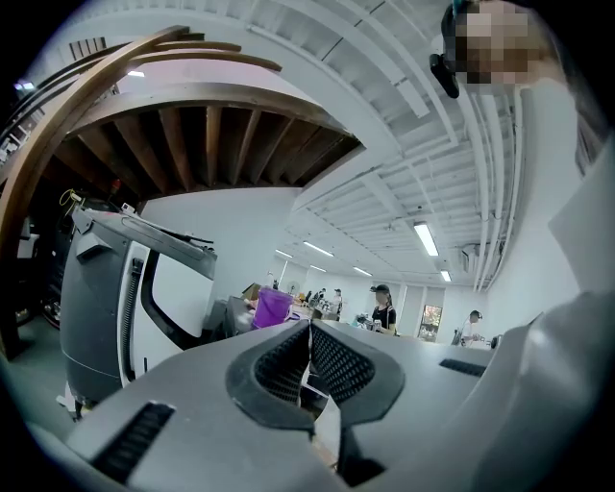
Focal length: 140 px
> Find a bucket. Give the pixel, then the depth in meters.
(271, 308), 0.57 metres
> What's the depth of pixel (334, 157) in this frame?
1.55 metres
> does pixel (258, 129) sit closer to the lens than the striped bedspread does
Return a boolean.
I don't see the striped bedspread anywhere in the frame.
